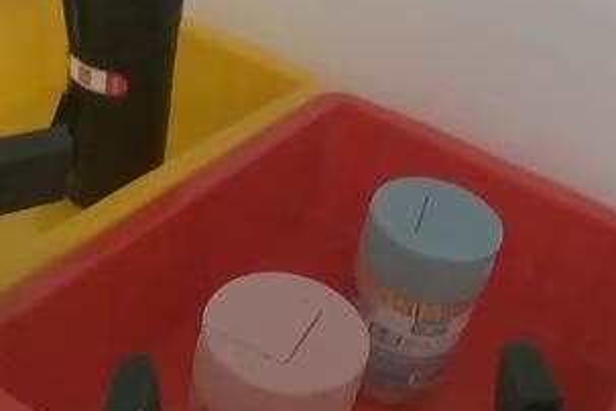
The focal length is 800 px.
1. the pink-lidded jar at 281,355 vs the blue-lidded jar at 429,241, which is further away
the blue-lidded jar
